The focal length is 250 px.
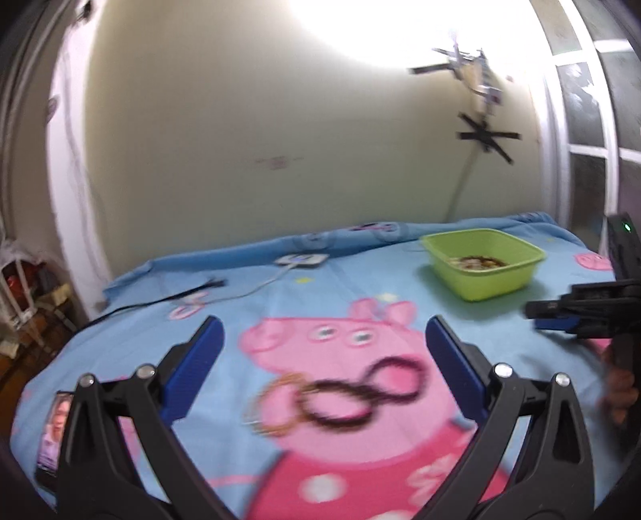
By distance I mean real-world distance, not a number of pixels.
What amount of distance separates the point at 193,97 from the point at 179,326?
0.474 metres

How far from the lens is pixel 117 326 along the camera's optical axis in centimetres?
31.3

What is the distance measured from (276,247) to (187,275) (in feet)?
0.706

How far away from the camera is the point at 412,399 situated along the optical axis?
175 mm

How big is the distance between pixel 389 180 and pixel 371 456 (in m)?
0.493

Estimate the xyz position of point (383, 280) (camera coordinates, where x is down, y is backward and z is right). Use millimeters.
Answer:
(33, -384, 101)

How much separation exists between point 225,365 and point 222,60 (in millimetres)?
584

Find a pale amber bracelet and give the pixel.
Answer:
[276, 409]

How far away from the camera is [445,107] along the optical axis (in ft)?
1.436

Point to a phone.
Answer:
(53, 433)

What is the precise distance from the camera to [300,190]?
500mm

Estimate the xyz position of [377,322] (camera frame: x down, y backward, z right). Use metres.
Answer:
(0.076, -0.287, 0.069)

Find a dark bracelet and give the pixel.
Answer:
[332,405]

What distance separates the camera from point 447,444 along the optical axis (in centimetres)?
12.5

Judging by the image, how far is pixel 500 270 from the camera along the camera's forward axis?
0.795 feet

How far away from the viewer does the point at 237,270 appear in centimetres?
49.5

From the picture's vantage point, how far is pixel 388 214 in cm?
52.4

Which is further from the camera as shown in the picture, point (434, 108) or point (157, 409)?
point (434, 108)

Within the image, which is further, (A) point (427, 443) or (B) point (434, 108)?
(B) point (434, 108)

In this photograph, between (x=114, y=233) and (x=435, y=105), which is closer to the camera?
(x=435, y=105)

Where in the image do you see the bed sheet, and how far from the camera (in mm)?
(501, 332), 216 mm
